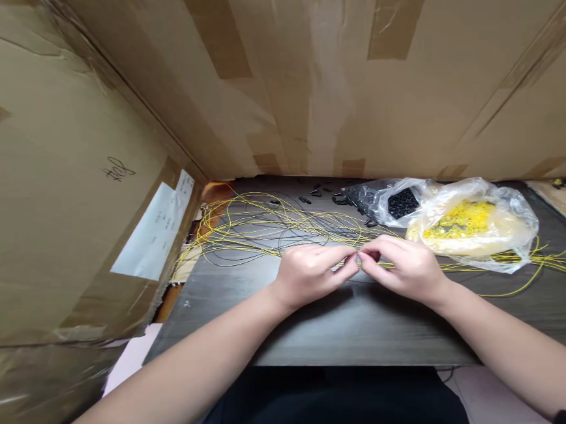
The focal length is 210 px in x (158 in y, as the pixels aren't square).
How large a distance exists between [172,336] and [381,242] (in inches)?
13.63

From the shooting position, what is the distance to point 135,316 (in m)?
0.35

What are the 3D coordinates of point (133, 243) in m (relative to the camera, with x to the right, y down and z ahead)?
(-0.213, 0.060, 0.356)

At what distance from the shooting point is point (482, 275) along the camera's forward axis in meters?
0.29

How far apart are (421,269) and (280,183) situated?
1.429 feet

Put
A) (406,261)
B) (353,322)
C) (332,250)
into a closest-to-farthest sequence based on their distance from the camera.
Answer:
(406,261), (332,250), (353,322)

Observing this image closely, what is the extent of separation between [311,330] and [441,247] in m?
0.28

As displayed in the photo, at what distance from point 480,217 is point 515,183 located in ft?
0.76

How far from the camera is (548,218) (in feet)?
1.12

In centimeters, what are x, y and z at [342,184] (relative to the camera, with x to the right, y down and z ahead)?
(15.7, -9.7, 52.0)

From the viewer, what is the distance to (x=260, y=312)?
252 millimetres

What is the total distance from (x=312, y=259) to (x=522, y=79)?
1.529ft

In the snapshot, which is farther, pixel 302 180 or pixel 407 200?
pixel 302 180

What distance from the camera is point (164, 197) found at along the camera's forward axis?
16.93 inches

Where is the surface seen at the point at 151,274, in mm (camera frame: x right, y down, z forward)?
(-205, 133, 383)

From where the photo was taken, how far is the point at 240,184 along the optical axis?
595mm

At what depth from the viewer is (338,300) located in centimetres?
31.1

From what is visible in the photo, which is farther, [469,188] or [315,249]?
[469,188]

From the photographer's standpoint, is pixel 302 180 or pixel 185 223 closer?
pixel 185 223

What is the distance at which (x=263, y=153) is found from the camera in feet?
1.67

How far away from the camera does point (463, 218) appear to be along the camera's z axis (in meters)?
0.37

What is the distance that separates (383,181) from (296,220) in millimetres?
244

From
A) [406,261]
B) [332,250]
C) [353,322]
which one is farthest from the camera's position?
[353,322]
